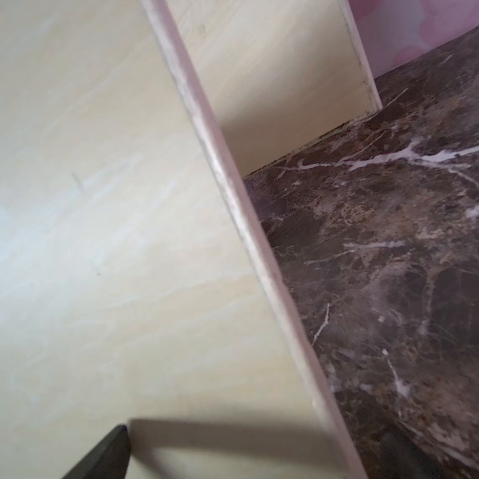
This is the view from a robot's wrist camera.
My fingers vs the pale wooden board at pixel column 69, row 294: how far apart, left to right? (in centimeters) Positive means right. -5.6
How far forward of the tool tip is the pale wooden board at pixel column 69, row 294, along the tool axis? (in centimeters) 0.7
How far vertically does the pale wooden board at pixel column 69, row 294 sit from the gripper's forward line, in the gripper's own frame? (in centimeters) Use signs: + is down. -3.9
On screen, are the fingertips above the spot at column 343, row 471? yes
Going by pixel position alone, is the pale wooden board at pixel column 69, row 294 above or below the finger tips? above
